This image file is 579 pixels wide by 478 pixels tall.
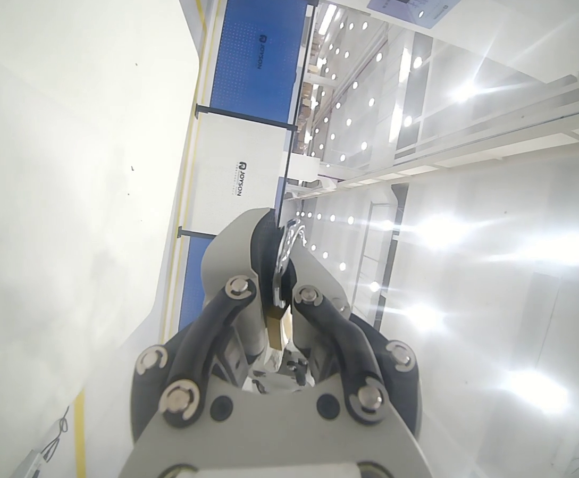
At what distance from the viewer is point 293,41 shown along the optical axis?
8.930 feet

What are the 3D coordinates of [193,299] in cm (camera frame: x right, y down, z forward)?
(-121.0, 76.2, 317.3)

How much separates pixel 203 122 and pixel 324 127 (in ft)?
17.45

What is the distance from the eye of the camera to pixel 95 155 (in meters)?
0.27

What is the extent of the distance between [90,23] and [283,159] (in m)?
2.82

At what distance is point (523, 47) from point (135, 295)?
456.2 centimetres

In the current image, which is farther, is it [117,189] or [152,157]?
[152,157]

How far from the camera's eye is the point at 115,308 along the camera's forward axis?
398 mm

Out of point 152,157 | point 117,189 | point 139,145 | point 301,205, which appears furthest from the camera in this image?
point 301,205

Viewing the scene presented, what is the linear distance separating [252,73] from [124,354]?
120.69 inches

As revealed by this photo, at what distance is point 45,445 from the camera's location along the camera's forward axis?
1.08 m

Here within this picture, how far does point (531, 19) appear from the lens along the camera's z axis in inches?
93.71

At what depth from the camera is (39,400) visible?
0.24 m

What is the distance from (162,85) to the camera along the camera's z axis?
398 mm

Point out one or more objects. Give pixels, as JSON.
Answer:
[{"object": "lock", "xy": [275, 327]}]

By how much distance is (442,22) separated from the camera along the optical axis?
274.5 cm

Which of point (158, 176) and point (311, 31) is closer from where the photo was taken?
point (158, 176)

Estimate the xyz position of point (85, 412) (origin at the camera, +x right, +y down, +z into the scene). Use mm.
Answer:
(-1293, 1101, 1507)
